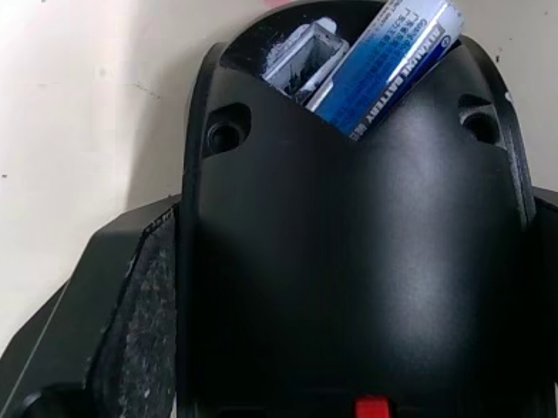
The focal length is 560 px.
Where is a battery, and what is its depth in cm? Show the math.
Pixel: (416, 27)
Edges: (359, 39), (414, 82)
Apparent span = sqrt((414 - 359)**2 + (82 - 39)**2) = 70 px
Actual span ~ 1.2 cm
Distance from the camera = focal length * actual span / apparent span = 560 * 1.2 / 70 = 9.6 cm
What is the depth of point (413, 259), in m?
0.08
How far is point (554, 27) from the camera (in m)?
0.12
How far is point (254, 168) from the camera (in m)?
0.09
